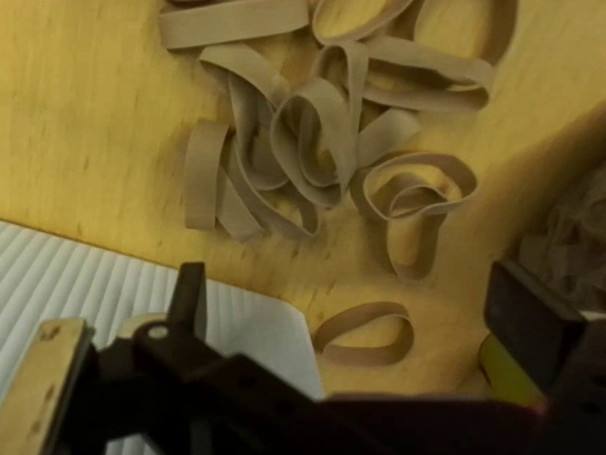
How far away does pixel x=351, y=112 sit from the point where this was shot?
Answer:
18.9cm.
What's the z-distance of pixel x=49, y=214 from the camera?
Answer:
23.1cm.
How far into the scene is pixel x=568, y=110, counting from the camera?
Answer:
22.8cm.
